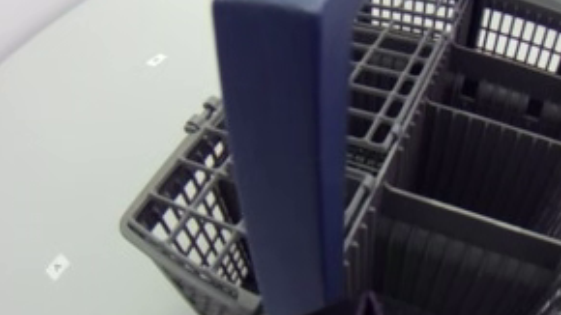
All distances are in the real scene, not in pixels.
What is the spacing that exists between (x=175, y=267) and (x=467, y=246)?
11.4cm

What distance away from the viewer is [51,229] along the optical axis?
0.303 metres

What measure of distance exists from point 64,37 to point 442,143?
50.1cm

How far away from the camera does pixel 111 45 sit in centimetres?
47.4

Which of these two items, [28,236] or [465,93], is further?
[28,236]

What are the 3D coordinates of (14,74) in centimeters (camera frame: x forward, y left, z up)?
(47.7, 34.2, 10.8)

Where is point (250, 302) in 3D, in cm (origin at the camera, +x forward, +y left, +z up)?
(14.3, 1.1, -4.9)

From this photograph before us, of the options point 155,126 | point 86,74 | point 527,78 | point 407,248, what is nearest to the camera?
point 407,248

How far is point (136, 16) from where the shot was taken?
1.681 feet

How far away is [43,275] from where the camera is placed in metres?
0.275

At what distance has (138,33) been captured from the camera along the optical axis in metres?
0.480

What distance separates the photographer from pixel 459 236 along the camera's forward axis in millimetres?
161

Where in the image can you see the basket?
(484, 201)

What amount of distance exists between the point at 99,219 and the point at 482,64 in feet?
0.898

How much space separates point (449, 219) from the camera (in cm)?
16.0

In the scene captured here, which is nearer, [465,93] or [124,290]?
[465,93]

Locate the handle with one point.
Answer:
[308, 85]

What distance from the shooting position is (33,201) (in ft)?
1.065

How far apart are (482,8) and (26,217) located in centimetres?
36.7
